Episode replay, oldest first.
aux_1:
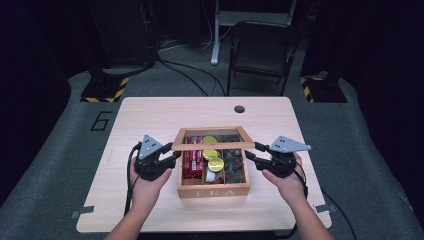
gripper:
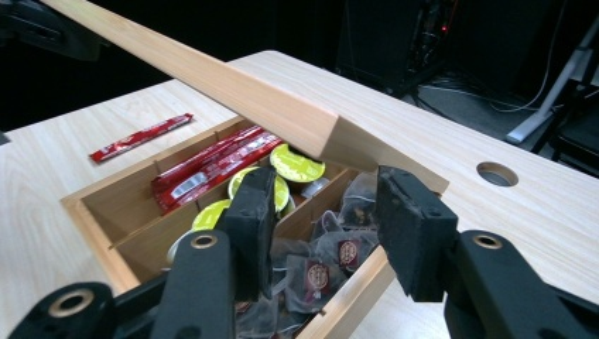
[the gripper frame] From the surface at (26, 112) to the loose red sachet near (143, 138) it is 88 centimetres.
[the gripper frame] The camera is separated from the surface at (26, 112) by 99 centimetres.
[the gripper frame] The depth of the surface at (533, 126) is 165 centimetres.
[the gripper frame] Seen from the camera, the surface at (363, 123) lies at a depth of 49 centimetres.
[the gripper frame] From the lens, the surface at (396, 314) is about 26 centimetres away.
